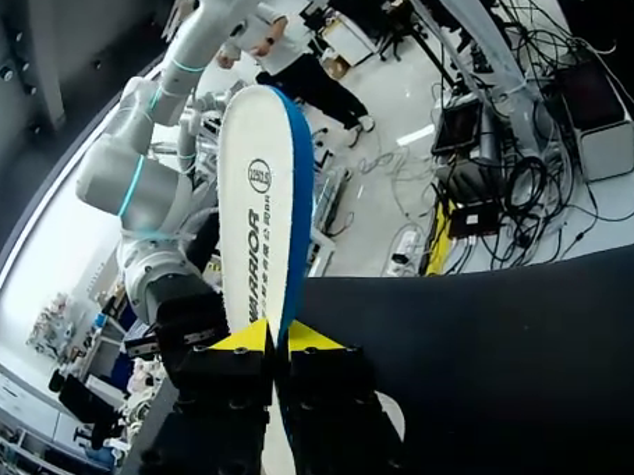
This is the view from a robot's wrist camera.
The depth of the spot at (x=392, y=29) is 2.7 meters.
From the insole at (x=265, y=222) to the spot at (x=62, y=141) it is 5.0 meters.
The image puts the spot at (x=67, y=52) at a depth of 2.3 meters.
